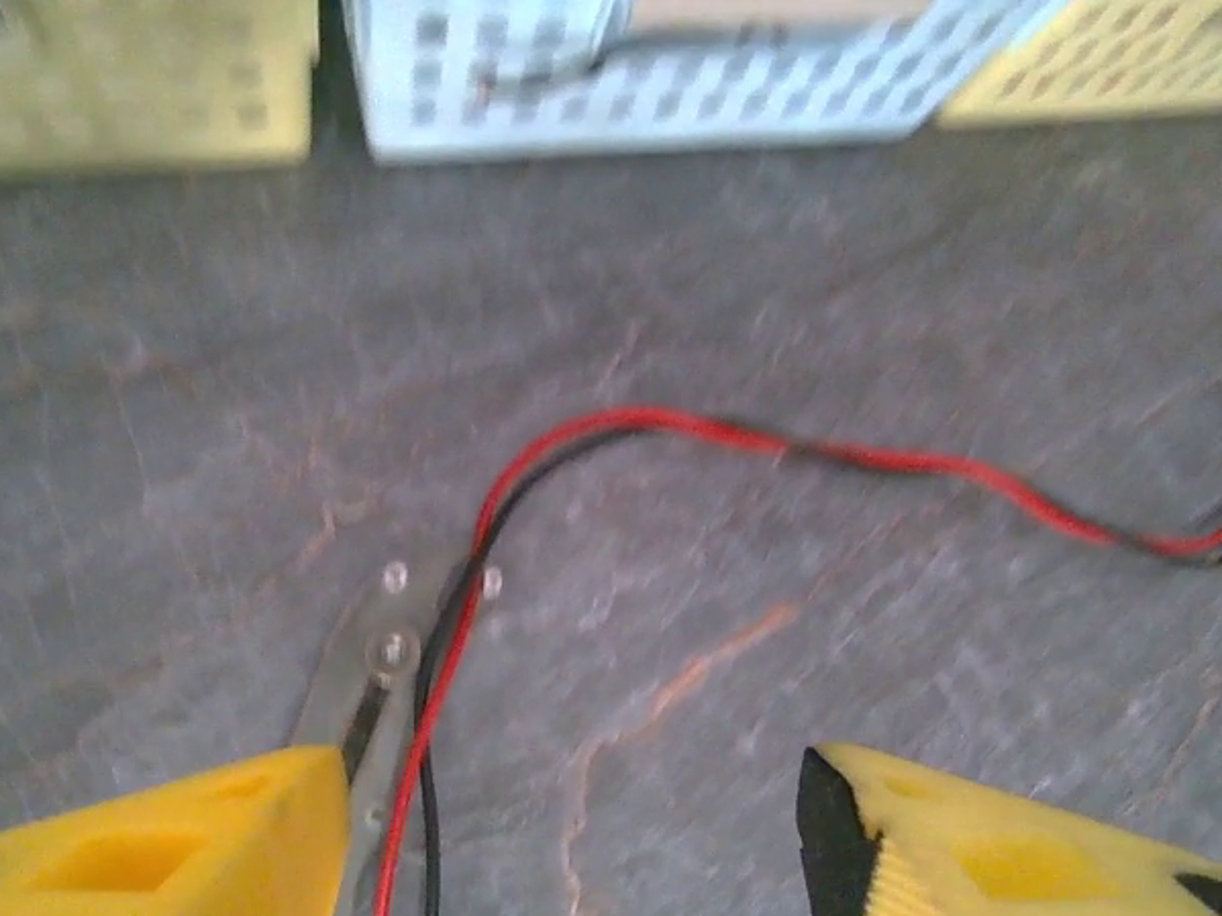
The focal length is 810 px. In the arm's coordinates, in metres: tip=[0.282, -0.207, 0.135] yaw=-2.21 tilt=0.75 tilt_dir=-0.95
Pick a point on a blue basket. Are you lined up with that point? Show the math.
Blue basket: at (468, 80)
Going straight down, the gripper lands at: (447, 743)
Gap right in the image ≈ -0.004 m
Gap up in the image ≈ 0.166 m
Image right, in the arm's axes = (cos(yaw), sin(yaw)) = (cos(-2.21), sin(-2.21)) = (-0.597, -0.803)
Image up, in the arm's axes = (-sin(yaw), cos(yaw)) = (0.803, -0.597)
Move = gap right × image right + gap up × image up = -0.004 × (-0.597, -0.803) + 0.166 × (0.803, -0.597) = (0.136, -0.096) m
Target = tip + move = (0.282, -0.207) + (0.136, -0.096) = (0.418, -0.303) m
Distance to move = √(0.136² + (-0.096)²) = 0.166 m
Lined up (within 0.02 m)? 0.166 ≥ 0.02, so no
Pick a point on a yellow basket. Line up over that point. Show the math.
Yellow basket: at (1110, 56)
Going straight down, the gripper lands at: (447, 743)
Gap right in the image ≈ 0.213 m
Gap up in the image ≈ 0.221 m
Image right, in the arm's axes = (cos(yaw), sin(yaw)) = (cos(-2.21), sin(-2.21)) = (-0.597, -0.803)
Image up, in the arm's axes = (-sin(yaw), cos(yaw)) = (0.803, -0.597)
Move = gap right × image right + gap up × image up = 0.213 × (-0.597, -0.803) + 0.221 × (0.803, -0.597) = (0.050, -0.303) m
Target = tip + move = (0.282, -0.207) + (0.050, -0.303) = (0.332, -0.510) m
Distance to move = √(0.050² + (-0.303)²) = 0.307 m
Lined up before moving (within 0.02 m)? 0.307 ≥ 0.02, so no
